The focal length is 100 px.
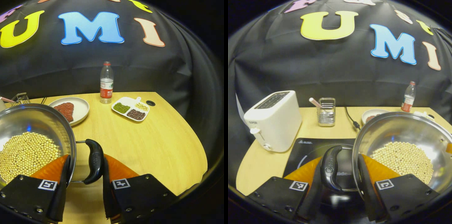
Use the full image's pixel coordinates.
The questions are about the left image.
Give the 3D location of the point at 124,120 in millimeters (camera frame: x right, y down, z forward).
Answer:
(53, 39, 407)

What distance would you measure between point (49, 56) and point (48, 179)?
1.863ft

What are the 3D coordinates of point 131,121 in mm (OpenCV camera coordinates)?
(82, 43, 406)

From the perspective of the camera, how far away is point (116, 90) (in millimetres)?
594

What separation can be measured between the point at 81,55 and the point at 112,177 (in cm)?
54.8

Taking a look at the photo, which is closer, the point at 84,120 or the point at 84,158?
the point at 84,158

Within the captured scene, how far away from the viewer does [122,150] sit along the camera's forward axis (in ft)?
0.956

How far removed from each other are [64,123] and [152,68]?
24.52 inches

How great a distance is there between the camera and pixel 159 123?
408mm

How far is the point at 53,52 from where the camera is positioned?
1.188 feet

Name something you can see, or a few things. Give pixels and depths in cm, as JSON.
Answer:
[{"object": "divided dish", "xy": [131, 109], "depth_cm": 45.5}, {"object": "bottle", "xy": [106, 82], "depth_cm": 42.9}]

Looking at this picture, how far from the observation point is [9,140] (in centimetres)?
13.8

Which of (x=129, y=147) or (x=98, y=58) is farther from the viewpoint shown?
(x=98, y=58)

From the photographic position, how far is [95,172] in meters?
0.094

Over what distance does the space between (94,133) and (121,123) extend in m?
0.114

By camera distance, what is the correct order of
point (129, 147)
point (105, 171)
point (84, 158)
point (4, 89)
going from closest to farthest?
point (105, 171) < point (84, 158) < point (129, 147) < point (4, 89)

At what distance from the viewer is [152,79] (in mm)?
594

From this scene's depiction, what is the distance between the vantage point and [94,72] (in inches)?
19.58
